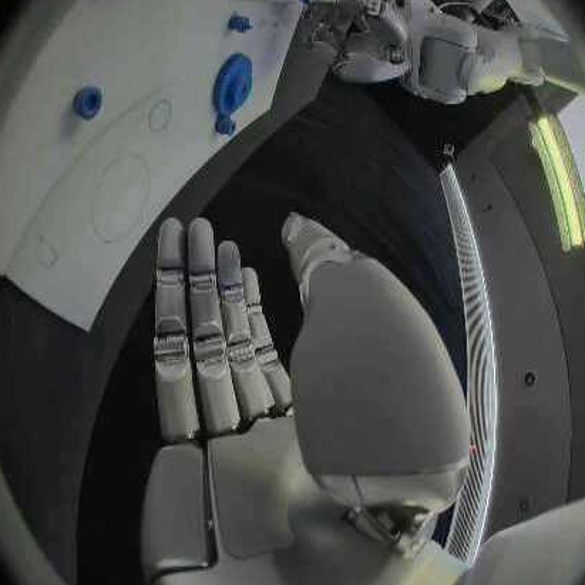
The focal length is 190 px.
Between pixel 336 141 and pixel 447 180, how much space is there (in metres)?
1.891

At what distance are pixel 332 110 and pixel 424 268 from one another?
4.147ft

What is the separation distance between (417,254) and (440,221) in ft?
2.503

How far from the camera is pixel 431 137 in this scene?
1.878m

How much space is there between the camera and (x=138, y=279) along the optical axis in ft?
0.676

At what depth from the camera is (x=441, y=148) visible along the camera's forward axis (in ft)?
6.196

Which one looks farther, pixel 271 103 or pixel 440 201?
pixel 440 201

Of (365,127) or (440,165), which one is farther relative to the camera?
(440,165)

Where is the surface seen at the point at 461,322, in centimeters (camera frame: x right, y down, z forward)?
(134.7, 17.8, 115.2)

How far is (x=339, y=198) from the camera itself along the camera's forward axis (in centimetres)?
100.0

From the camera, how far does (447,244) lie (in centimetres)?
141.2

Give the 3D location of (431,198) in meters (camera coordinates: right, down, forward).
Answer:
(1.415, -0.796, 1.566)

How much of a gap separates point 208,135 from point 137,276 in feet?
0.547

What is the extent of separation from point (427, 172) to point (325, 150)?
1.608 meters

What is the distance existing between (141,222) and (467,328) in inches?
70.23

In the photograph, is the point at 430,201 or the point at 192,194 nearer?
the point at 192,194

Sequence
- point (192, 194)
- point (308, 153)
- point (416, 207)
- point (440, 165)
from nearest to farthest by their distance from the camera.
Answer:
1. point (192, 194)
2. point (308, 153)
3. point (416, 207)
4. point (440, 165)

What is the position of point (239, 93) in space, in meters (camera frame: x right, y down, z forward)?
(-0.063, -0.185, 0.175)

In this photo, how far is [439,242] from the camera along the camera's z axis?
1.332m

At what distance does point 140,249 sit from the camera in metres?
0.187

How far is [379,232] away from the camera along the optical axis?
103.6cm

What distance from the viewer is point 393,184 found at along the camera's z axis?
1.299m

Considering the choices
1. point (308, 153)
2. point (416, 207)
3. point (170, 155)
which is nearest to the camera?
point (170, 155)
